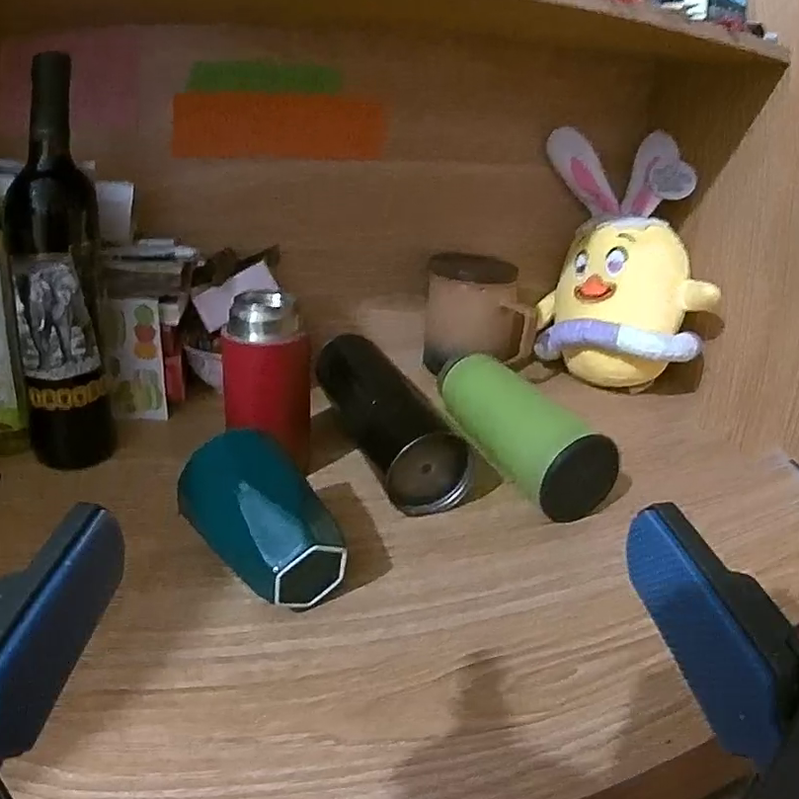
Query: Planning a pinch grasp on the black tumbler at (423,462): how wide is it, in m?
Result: Close to 0.06m.
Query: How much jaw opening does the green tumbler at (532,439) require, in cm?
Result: About 6cm.
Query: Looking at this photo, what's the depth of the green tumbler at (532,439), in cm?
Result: 39cm.
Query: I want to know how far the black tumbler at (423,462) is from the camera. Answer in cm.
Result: Somewhere near 39cm.
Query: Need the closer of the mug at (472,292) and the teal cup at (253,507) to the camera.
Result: The teal cup sits closer.
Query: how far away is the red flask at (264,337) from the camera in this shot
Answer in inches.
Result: Close to 15in.
